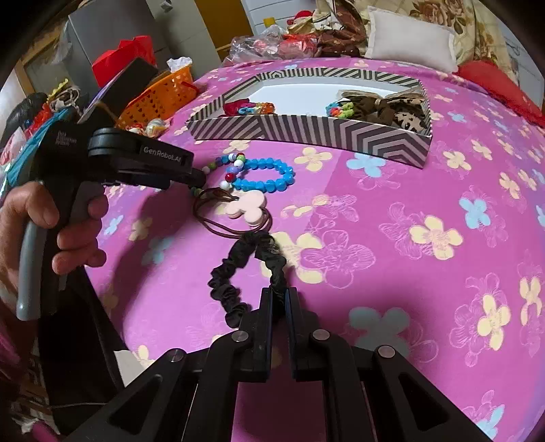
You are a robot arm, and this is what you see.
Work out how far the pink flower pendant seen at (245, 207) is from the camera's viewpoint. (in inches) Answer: 6.9 inches.
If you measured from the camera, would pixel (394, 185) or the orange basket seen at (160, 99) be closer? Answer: pixel (394, 185)
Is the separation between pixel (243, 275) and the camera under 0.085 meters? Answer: no
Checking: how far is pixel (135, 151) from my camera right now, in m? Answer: I'd estimate 0.110 meters.
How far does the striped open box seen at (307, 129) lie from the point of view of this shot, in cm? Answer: That's 19.3 centimeters.
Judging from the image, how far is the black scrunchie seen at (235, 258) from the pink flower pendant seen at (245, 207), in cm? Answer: Somewhere around 4.7 centimeters.
